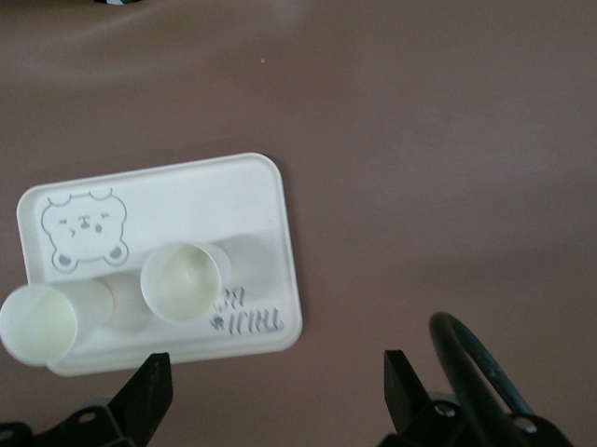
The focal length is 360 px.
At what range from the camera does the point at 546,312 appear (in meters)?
0.398

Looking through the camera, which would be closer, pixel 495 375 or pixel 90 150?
pixel 495 375

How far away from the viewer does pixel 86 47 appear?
0.412 metres

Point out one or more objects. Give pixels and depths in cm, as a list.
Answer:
- tray (206, 199): 41.0 cm

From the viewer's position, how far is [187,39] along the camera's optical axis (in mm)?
406

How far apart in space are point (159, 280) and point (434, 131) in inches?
13.11

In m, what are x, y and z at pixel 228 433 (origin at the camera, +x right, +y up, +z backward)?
(-0.085, -0.245, -0.420)

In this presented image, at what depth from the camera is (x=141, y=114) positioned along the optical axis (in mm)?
411

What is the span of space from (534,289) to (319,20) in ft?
1.254

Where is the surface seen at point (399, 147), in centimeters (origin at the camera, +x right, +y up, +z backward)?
(10.9, 8.6, -39.9)

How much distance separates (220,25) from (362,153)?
215 mm

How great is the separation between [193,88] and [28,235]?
0.259 metres

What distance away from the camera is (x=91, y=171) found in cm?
41.7

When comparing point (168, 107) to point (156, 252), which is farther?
point (168, 107)

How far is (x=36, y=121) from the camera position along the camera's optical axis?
41.8cm

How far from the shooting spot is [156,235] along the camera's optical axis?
41.4 cm

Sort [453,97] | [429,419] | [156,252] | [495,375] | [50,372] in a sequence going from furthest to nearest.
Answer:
[50,372], [453,97], [156,252], [495,375], [429,419]

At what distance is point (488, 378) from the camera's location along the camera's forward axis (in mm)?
189
